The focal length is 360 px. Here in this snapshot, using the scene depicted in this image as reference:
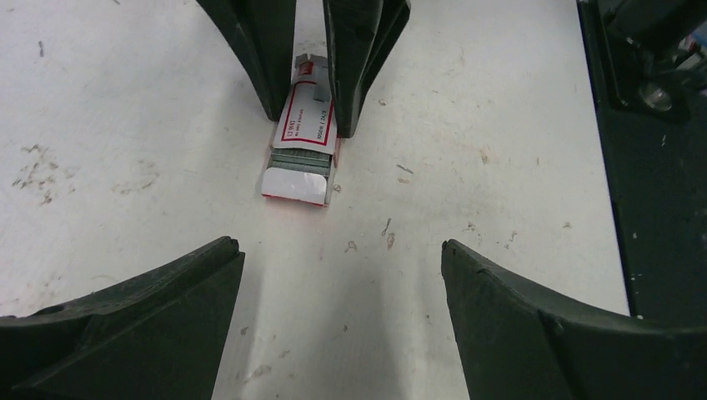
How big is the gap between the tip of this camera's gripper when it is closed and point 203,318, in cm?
5.9

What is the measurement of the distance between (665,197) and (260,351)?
0.303 metres

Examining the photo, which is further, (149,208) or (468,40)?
(468,40)

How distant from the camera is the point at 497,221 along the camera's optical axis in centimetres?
23.2

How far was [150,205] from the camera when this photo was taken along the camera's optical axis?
0.194 m

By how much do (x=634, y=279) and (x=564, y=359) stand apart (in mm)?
226

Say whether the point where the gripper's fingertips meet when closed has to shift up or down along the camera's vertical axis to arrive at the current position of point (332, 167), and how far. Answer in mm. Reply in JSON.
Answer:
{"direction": "up", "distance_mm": 39}

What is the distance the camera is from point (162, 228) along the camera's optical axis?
0.190 meters

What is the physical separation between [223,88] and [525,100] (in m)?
0.228

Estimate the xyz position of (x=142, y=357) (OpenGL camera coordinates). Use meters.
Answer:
(-0.047, -0.034, -0.080)

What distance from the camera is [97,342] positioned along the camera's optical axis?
0.218 feet

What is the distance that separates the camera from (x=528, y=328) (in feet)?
0.246

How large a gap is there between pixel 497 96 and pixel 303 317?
0.726ft

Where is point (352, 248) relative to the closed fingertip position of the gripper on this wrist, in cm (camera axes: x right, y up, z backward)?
(0.6, -0.8, -5.6)

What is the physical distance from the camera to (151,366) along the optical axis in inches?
3.29

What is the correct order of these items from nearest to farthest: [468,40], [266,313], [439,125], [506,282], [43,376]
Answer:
1. [43,376]
2. [506,282]
3. [266,313]
4. [439,125]
5. [468,40]

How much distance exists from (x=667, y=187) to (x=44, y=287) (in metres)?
0.402

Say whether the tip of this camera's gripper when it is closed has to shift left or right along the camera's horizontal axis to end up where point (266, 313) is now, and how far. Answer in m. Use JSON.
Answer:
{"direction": "left", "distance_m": 0.038}

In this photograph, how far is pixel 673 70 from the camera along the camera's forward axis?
1.060 feet

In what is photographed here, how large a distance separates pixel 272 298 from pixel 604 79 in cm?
33.3

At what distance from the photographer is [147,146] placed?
208mm

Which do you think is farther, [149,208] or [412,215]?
[412,215]

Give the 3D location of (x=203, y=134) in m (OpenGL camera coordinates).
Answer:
(-0.090, 0.042, -0.218)

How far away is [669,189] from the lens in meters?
0.270

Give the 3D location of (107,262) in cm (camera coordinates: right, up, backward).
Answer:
(-12.1, -2.9, -17.8)

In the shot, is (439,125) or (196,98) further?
(439,125)

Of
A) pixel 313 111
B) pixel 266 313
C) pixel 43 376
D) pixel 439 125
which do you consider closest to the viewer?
pixel 43 376
